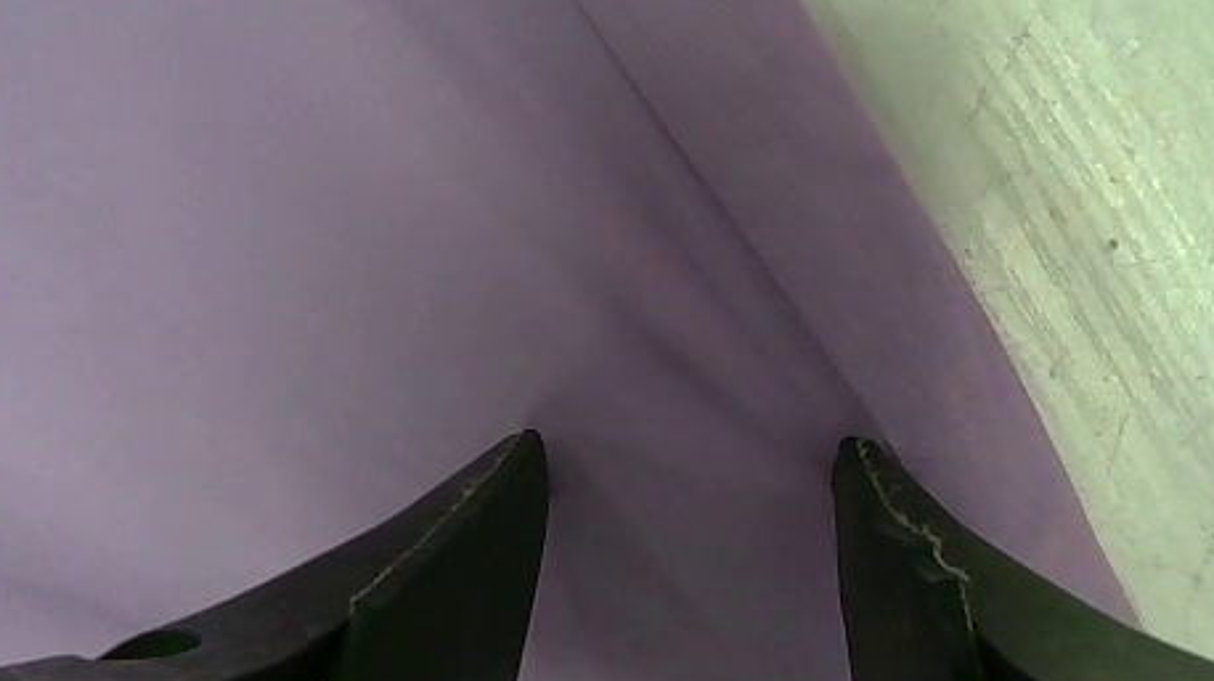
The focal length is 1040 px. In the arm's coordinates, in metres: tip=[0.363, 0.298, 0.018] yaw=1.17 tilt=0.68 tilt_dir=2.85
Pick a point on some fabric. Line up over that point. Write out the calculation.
Fabric: at (369, 109)
Going straight down, the gripper lands at: (688, 465)
Error right in the image ≈ -0.041 m
Error up in the image ≈ 0.050 m
Image right, in the arm's axes = (cos(yaw), sin(yaw)) = (cos(1.17), sin(1.17)) = (0.390, 0.921)
Image up, in the arm's axes = (-sin(yaw), cos(yaw)) = (-0.921, 0.390)
Move = error right · image right + error up · image up = -0.041 · (0.390, 0.921) + 0.050 · (-0.921, 0.390) = (-0.062, -0.018) m
New position = tip + move = (0.363, 0.298) + (-0.062, -0.018) = (0.301, 0.280) m
Length of the move = √((-0.062)² + (-0.018)²) = 0.065 m
Lined up already (within 0.02 m)? 0.065 ≥ 0.02, so no
